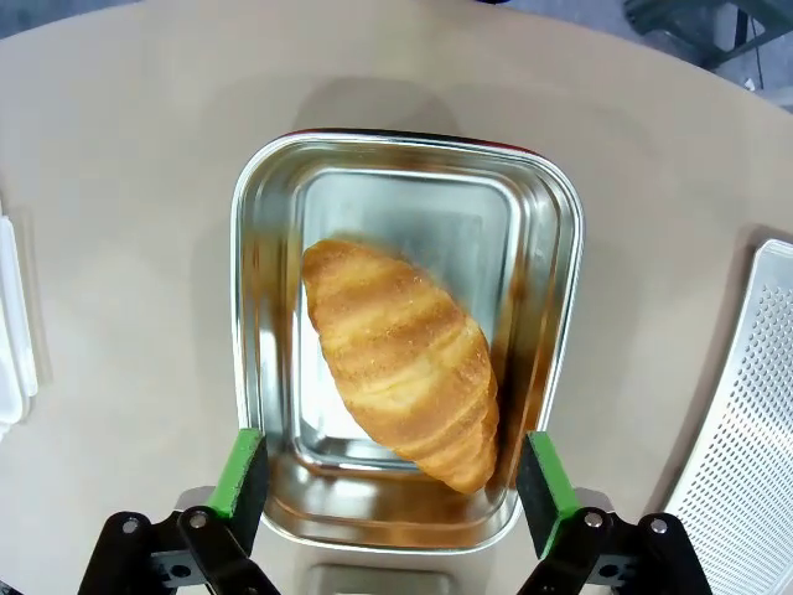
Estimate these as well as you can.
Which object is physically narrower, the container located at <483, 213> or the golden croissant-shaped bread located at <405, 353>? golden croissant-shaped bread
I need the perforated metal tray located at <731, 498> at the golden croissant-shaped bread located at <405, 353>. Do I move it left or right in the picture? left
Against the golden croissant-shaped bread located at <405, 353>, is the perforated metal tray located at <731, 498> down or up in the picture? down
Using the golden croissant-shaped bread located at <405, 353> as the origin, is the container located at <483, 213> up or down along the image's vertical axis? up
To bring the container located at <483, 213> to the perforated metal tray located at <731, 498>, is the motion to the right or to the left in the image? right
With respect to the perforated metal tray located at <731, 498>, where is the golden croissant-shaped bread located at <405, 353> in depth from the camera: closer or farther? closer
